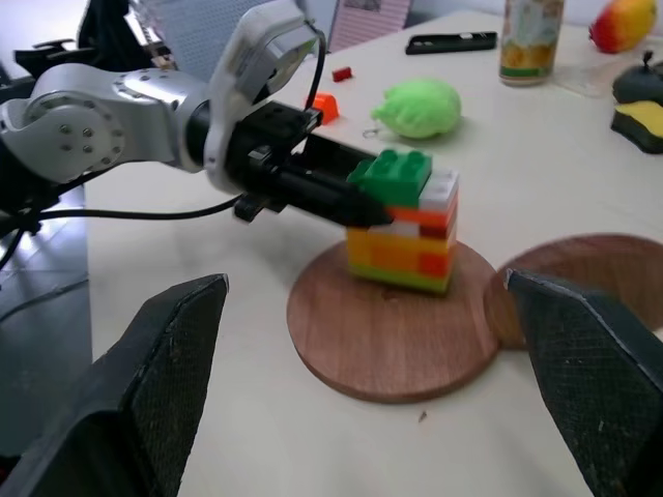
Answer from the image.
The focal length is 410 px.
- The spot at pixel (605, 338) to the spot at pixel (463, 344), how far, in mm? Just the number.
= 171
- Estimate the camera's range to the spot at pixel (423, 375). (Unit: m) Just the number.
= 0.220
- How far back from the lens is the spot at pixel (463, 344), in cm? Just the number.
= 23.0
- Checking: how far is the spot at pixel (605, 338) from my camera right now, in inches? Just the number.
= 2.7
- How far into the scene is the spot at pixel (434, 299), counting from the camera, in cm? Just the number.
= 25.8
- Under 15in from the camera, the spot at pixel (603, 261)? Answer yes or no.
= Yes
